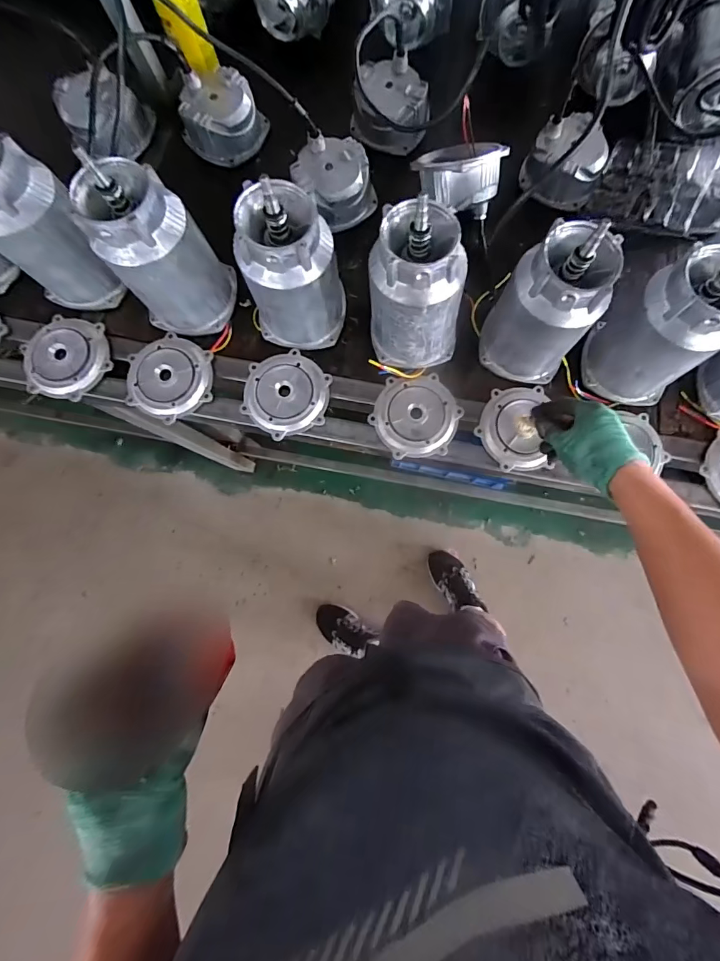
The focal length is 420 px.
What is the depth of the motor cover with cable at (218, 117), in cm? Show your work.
Edge pixels: (225, 66), (225, 168)
Physical size: about 17.2 cm
Apparent size = 168 - 66 = 102 px
Distance from the camera = focal length * physical size / apparent size = 420 * 17.2 / 102 = 70.8 cm
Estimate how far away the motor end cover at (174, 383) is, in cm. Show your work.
Edge pixels: (169, 334), (169, 422)
Physical size: about 13.4 cm
Apparent size = 422 - 334 = 88 px
Distance from the camera = focal length * physical size / apparent size = 420 * 13.4 / 88 = 64.0 cm
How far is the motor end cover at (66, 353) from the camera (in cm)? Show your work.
Edge pixels: (22, 362), (112, 362)
Physical size: about 13.8 cm
Apparent size = 112 - 22 = 90 px
Distance from the camera = focal length * physical size / apparent size = 420 * 13.8 / 90 = 64.4 cm
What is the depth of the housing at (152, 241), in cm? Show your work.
Edge pixels: (75, 150), (222, 330)
Physical size: about 31.3 cm
Apparent size = sqrt((222 - 75)^2 + (330 - 150)^2) = 232 px
Distance from the camera = focal length * physical size / apparent size = 420 * 31.3 / 232 = 56.7 cm
